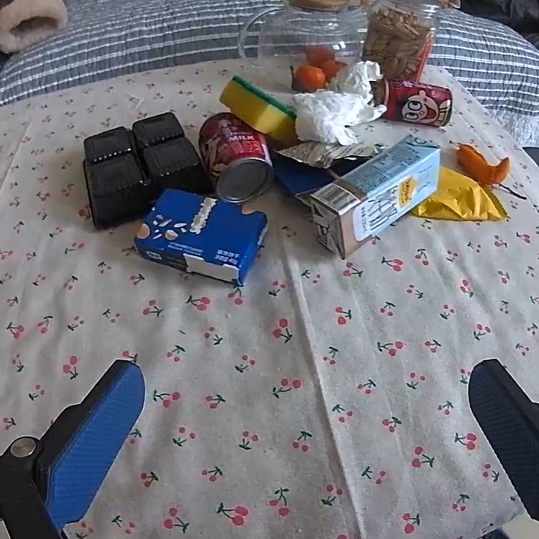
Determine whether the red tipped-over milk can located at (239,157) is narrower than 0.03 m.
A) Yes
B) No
B
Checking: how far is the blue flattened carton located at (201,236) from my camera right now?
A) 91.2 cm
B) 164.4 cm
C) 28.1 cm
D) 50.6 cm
C
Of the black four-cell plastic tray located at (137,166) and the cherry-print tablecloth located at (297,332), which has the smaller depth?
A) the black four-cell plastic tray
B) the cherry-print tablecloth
B
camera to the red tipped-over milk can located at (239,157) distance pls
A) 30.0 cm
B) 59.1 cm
A
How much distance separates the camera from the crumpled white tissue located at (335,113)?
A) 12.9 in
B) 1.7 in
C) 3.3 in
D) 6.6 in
A
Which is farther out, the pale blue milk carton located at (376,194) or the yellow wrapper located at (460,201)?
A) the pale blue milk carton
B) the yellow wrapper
B
